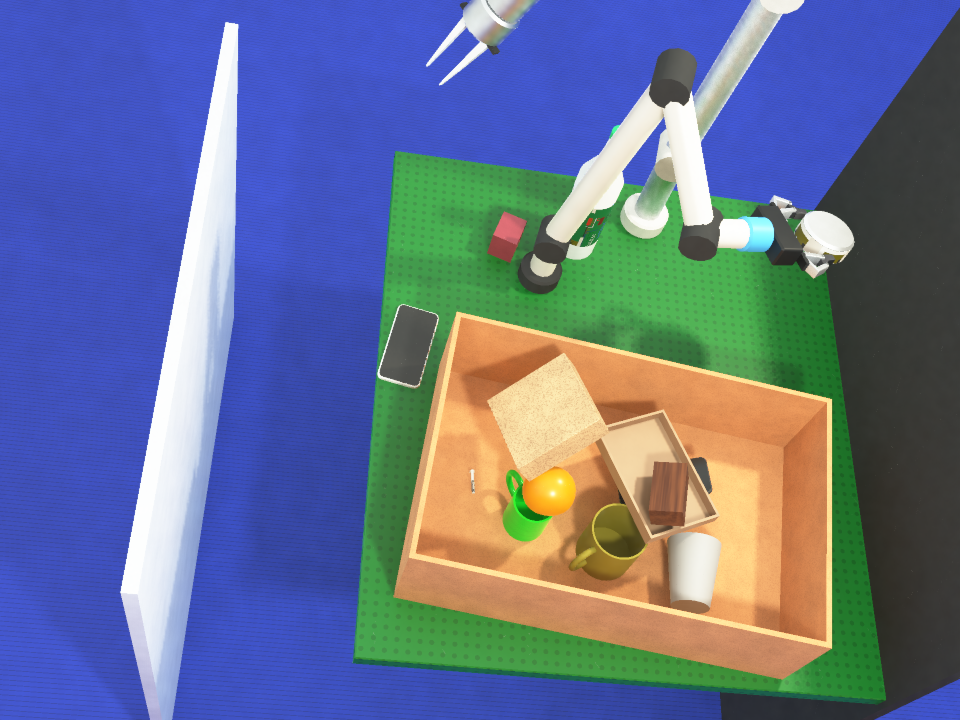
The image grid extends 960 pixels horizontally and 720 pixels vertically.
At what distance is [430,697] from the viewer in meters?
2.351

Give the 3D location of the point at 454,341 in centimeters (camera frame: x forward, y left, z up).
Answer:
(177.3, 3.8, 2.8)

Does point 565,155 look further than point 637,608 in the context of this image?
Yes

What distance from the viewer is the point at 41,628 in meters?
2.277

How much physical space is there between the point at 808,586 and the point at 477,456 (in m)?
0.535

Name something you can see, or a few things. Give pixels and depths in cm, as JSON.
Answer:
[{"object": "box", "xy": [547, 417], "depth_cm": 171.3}, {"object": "block", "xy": [507, 237], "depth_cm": 202.7}]

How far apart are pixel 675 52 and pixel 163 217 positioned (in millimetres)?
1549

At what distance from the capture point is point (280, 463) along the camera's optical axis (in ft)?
8.311

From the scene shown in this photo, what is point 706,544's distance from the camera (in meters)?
1.784

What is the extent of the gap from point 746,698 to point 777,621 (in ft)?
1.847

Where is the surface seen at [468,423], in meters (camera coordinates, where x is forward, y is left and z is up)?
(1.900, 0.018, -0.102)

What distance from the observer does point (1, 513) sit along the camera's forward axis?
237.0 centimetres

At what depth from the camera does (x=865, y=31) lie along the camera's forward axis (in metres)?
3.554

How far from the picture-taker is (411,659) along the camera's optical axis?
1.701 meters

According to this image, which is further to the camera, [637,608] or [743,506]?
[743,506]

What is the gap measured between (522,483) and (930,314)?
2.206 ft

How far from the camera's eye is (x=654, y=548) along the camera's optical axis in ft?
6.081
